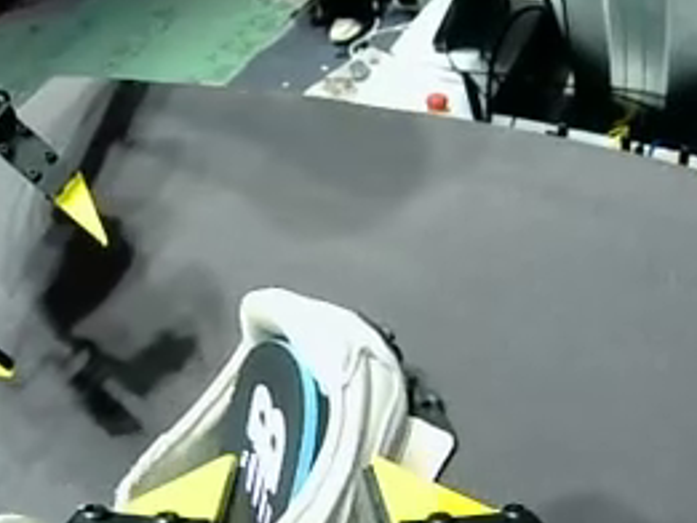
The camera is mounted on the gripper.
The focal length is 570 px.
(1) What's the depth to the sneaker located at column 303, row 393?
Solution: about 20.8 centimeters
(2) What's the depth to pixel column 679, row 286?
Solution: about 27.4 centimeters
(3) What's the depth to pixel column 436, row 385?
Solution: about 29.3 centimeters
(4) What's the depth to pixel column 604, row 81?
Solution: about 64.4 centimeters
(5) What's the depth to pixel column 369, row 100?
Solution: about 81.7 centimeters
(6) What's the depth to pixel column 86, row 382?
Solution: about 37.6 centimeters
